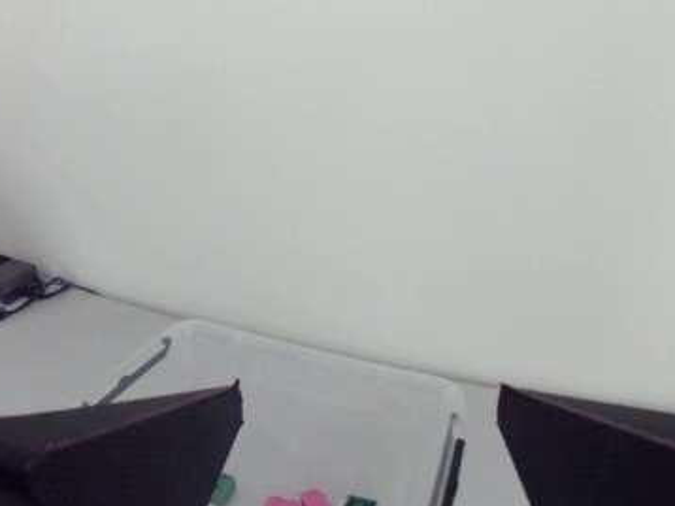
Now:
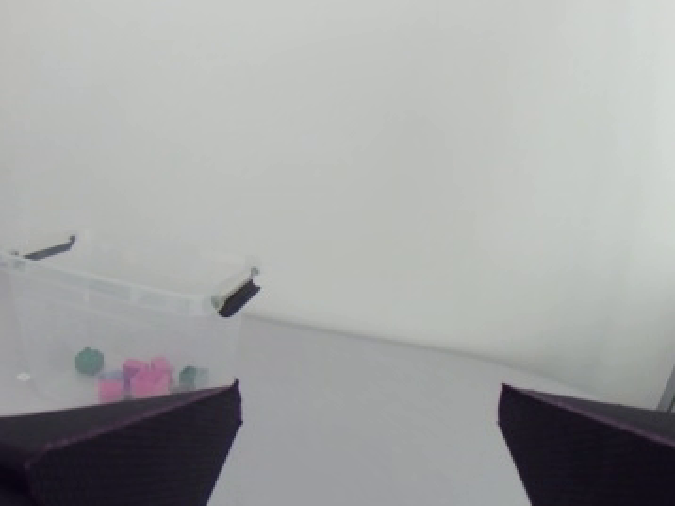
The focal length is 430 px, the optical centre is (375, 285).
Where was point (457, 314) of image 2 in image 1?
[658, 368]
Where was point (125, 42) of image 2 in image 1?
[202, 23]
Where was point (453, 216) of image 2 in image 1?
[671, 254]
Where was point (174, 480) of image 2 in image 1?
on the gripper
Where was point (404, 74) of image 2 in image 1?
[613, 59]
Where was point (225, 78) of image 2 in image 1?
[356, 63]
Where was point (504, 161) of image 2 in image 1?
out of view
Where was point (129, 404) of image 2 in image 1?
on the gripper
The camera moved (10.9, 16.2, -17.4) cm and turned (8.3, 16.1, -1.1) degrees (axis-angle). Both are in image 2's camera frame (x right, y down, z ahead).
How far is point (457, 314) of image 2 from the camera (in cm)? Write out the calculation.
Same point in image 1: (658, 368)
Lens distortion: too large to triangulate
Estimated depth: about 78.6 cm
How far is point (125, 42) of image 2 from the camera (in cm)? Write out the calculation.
Same point in image 1: (202, 23)
Lens distortion: too large to triangulate
Estimated depth: about 63.9 cm
